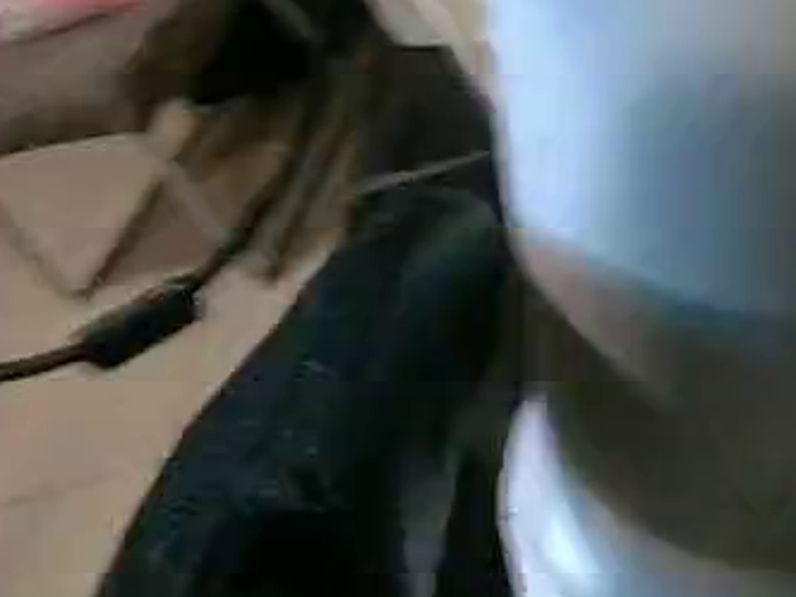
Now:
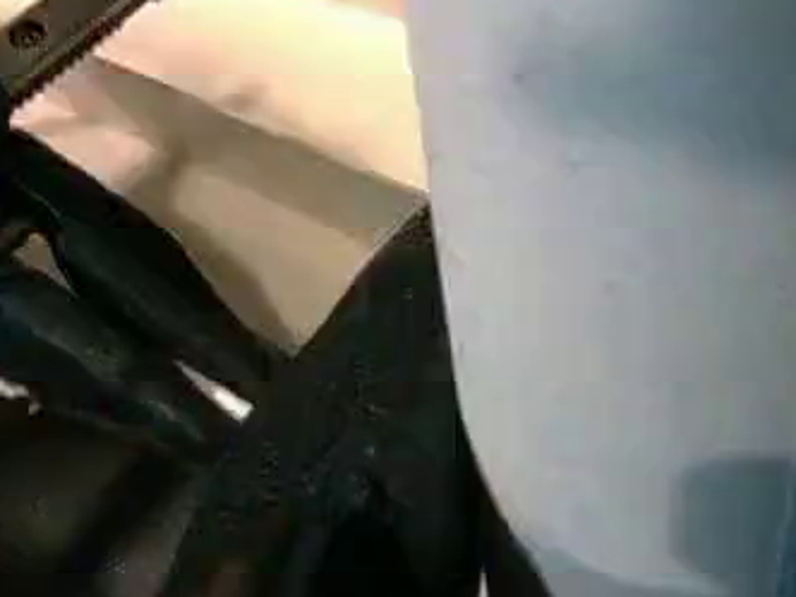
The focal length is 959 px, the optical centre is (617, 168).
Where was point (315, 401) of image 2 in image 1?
on the gripper
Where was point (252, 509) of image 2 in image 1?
on the gripper
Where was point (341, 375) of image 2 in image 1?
on the gripper
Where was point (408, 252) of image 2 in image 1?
on the gripper
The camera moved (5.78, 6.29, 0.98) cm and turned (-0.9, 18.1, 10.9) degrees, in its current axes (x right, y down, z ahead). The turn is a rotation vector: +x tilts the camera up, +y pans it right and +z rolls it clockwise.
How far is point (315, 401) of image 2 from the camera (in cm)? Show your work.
Same point in image 1: it moves with the camera, so can't triangulate
Depth by eye ≈ 7.0 cm
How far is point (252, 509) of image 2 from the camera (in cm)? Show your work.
Same point in image 1: it moves with the camera, so can't triangulate
Depth by eye ≈ 6.2 cm
